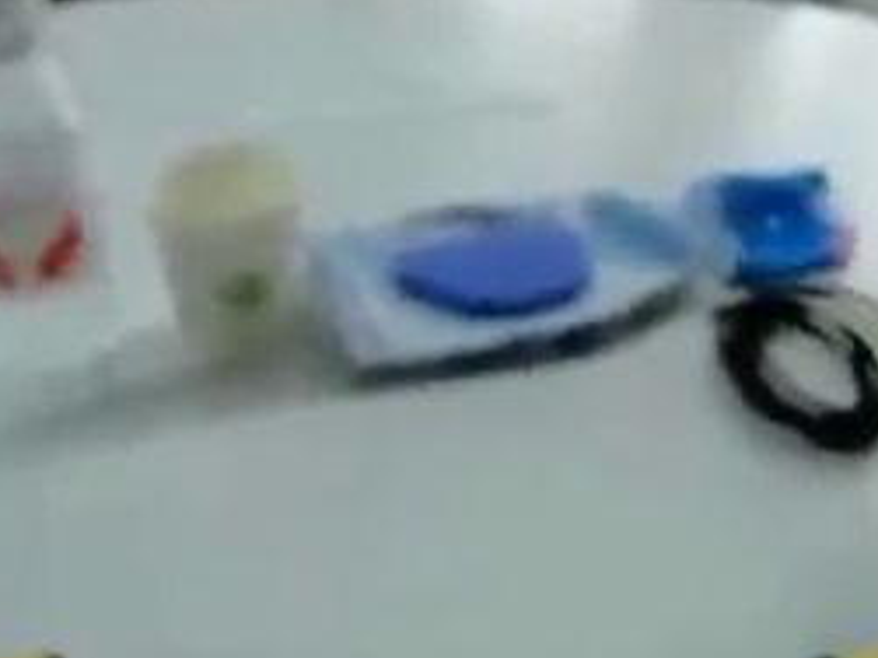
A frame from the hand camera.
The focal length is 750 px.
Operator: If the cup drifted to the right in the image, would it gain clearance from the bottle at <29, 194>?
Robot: yes
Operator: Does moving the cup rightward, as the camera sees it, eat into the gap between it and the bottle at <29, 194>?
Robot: no
